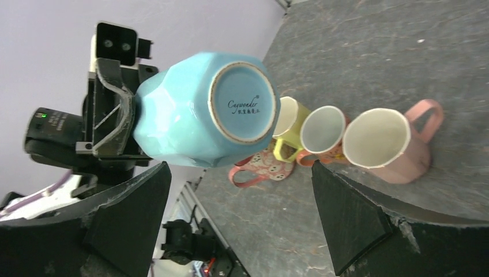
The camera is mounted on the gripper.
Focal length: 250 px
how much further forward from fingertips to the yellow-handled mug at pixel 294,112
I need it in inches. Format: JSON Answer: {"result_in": 9.4}
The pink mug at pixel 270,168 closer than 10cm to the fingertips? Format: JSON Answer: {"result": false}
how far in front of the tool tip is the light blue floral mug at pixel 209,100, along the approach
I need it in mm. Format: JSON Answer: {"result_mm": 15}
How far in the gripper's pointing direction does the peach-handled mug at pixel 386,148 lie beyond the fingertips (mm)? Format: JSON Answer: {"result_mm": 115}
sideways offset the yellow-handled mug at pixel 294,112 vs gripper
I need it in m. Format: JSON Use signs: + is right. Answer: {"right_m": 0.093}
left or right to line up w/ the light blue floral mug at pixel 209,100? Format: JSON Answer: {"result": "left"}
